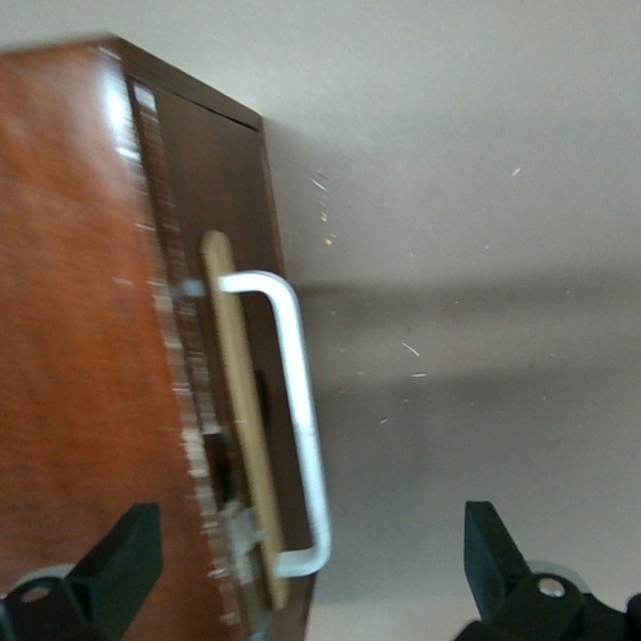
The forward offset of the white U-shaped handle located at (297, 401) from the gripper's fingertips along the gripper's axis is 9 cm.
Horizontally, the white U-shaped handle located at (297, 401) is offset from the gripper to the left.
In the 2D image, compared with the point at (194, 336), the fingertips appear lower.
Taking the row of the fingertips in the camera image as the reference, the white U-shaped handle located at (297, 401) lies above it.
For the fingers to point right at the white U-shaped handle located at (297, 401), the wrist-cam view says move up.
